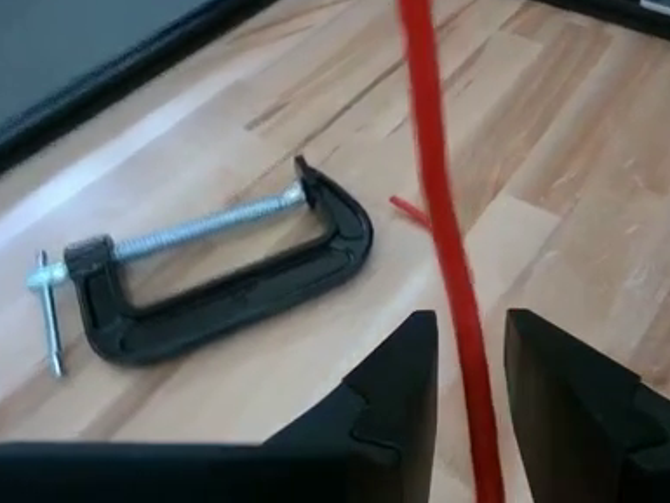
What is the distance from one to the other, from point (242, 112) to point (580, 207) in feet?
0.782

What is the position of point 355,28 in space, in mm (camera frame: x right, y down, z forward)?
(18, -185, 465)

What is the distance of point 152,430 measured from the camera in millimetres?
266

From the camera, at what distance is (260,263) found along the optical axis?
29.7 centimetres

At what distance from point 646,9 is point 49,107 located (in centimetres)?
44.8

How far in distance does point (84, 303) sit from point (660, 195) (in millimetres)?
326

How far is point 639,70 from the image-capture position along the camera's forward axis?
0.395 meters

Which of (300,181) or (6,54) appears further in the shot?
(6,54)

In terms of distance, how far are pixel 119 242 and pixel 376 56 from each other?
0.235m

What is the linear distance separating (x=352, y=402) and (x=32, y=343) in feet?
0.922

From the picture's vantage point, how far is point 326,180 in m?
0.329

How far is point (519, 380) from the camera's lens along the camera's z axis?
3.45 inches

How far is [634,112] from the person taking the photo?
0.366 m

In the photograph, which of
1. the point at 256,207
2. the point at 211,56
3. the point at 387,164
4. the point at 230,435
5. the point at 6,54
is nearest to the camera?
the point at 230,435

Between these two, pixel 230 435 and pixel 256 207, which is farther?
pixel 256 207

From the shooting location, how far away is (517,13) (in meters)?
0.458

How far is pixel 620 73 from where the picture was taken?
1.293 feet

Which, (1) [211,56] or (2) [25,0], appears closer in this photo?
(1) [211,56]

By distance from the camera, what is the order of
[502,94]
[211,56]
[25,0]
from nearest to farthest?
[502,94] < [211,56] < [25,0]

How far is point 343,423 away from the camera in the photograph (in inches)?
2.51

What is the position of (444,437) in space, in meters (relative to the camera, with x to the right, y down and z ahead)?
(0.049, 0.082, 0.245)

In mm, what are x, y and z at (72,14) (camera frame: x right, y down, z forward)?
(-993, -906, 2262)

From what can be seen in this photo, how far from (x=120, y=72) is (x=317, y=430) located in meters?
0.420
